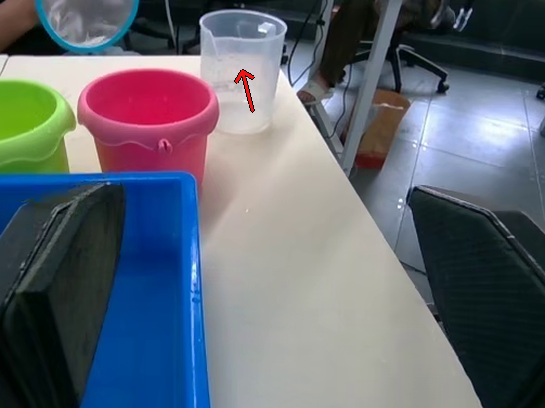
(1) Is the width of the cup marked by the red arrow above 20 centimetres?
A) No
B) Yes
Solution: A) No
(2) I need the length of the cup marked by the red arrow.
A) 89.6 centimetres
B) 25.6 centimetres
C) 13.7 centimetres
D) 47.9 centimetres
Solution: C) 13.7 centimetres
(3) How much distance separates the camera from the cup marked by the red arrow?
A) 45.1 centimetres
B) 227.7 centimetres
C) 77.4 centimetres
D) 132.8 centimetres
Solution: A) 45.1 centimetres
